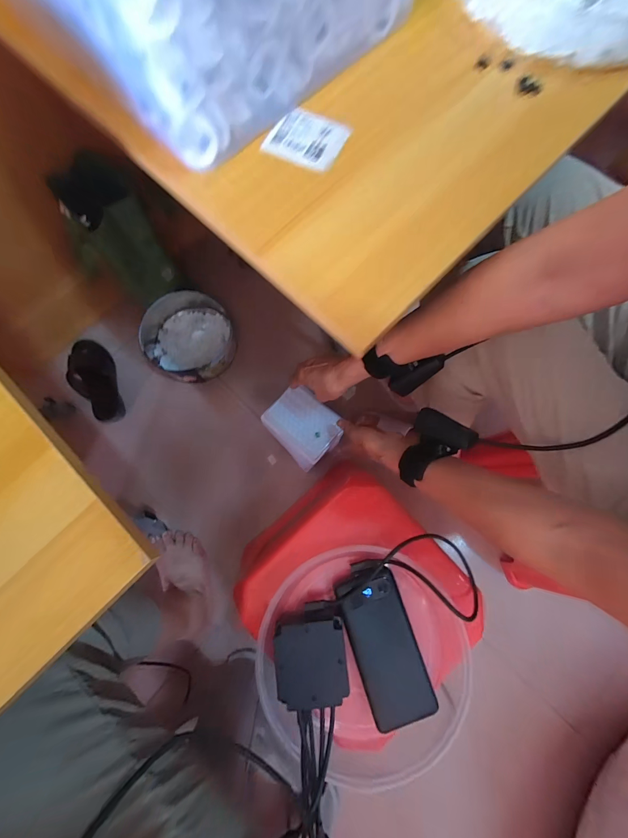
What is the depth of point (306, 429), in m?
0.568
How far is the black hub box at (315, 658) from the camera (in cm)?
35.6
